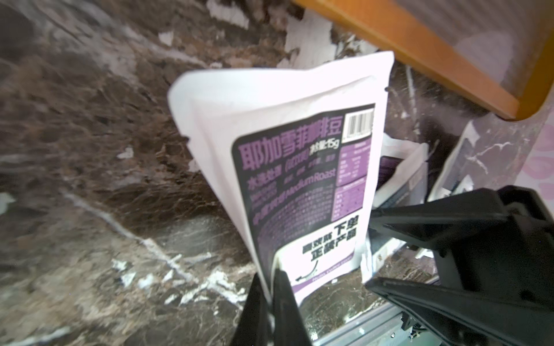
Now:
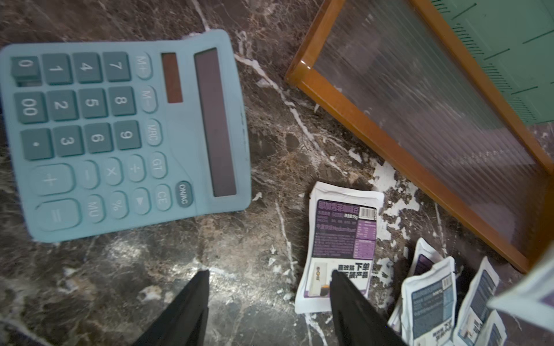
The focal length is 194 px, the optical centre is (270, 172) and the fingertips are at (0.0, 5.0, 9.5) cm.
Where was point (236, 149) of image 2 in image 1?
out of view
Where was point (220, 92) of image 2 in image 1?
out of view
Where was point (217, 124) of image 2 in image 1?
out of view
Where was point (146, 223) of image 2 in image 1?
out of view
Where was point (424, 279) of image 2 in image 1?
[387, 190]
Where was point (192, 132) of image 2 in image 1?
out of view
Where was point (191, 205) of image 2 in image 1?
out of view
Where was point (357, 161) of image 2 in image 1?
[239, 26]
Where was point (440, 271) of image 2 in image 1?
[408, 169]
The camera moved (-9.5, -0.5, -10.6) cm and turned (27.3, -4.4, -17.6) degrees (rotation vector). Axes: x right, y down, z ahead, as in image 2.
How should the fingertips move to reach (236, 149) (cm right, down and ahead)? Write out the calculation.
In image 1: out of view, so can't triangulate
Estimated depth ≈ 13.4 cm
Right of the camera = (x - centre x) × depth / focal length = (236 - 270) × 13.4 / 194 = -2.3 cm
Down from the camera = (y - centre y) × depth / focal length = (149 - 172) × 13.4 / 194 = -1.6 cm
From the fingertips = (right, down, depth) - fingertips = (-2.3, -1.6, 13.4) - (0.0, 5.0, 9.5) = (-2.3, -6.6, 3.9) cm
Between the fingers? no
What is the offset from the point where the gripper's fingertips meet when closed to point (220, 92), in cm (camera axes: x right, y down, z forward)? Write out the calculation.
In image 1: out of view, so can't triangulate
Estimated depth ≈ 13.4 cm
Right of the camera ≈ -3.5 cm
Down from the camera ≈ -5.2 cm
From the fingertips = (right, down, depth) - fingertips = (-3.5, -5.2, 13.4) - (0.0, 5.0, 9.5) = (-3.5, -10.2, 3.9) cm
Between the fingers? no
